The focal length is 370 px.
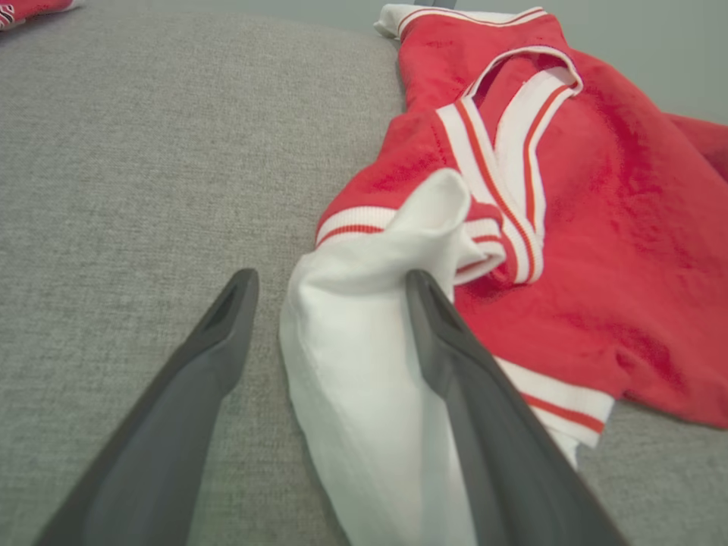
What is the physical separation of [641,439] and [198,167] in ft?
0.61

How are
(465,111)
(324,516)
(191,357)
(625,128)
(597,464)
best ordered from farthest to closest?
(625,128) > (465,111) > (597,464) > (324,516) > (191,357)

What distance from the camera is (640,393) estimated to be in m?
0.13

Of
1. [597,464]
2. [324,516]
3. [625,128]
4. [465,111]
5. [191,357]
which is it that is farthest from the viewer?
[625,128]

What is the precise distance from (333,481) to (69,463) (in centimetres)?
6.4

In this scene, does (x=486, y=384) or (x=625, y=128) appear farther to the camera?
(x=625, y=128)

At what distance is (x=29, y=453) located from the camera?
0.261ft

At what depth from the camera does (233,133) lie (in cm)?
16.2

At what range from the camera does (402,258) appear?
0.10 m

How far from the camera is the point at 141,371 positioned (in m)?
0.10

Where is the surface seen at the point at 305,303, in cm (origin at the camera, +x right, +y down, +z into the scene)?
(-1.5, 0.8, 9.6)

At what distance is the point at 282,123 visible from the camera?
0.576ft

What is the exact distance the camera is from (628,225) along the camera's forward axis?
0.18 m

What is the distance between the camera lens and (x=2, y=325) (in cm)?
9.2

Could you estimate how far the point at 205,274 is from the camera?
11.7 centimetres

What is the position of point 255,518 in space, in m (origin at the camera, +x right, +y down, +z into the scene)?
(-0.026, 0.059, 0.088)

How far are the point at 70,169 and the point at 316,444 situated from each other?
0.13 m

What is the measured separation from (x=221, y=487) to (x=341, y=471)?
30 millimetres

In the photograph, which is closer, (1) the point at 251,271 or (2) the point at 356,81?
(1) the point at 251,271

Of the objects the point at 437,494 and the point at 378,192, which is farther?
the point at 378,192

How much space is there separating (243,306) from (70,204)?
0.286ft

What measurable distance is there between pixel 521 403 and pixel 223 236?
0.10m

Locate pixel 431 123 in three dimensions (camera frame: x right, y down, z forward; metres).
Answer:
(0.027, -0.061, 0.152)
